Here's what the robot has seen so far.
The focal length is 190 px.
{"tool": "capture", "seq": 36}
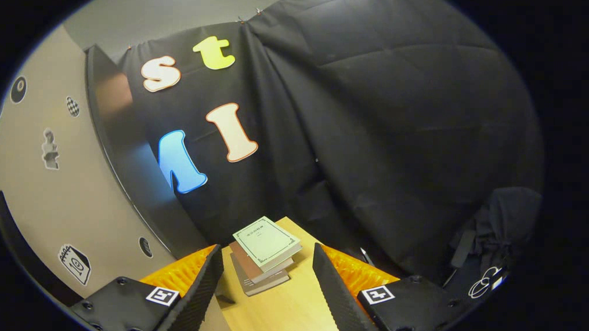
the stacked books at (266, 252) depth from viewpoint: 50.8 centimetres
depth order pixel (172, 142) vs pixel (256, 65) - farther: Pixel (256, 65)
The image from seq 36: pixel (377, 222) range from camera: 70.6 centimetres
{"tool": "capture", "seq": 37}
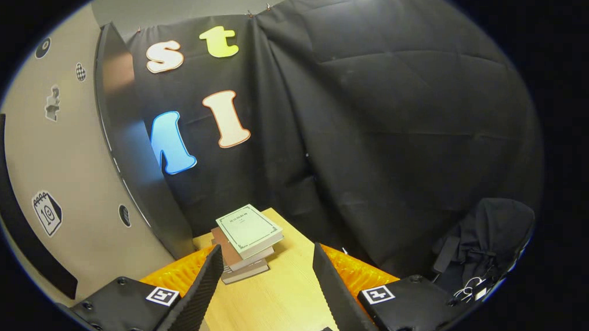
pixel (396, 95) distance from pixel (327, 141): 34.5 centimetres
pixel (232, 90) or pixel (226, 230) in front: Pixel (226, 230)
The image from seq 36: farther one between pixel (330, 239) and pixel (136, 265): Pixel (330, 239)
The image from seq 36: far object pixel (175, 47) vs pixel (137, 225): Pixel (175, 47)
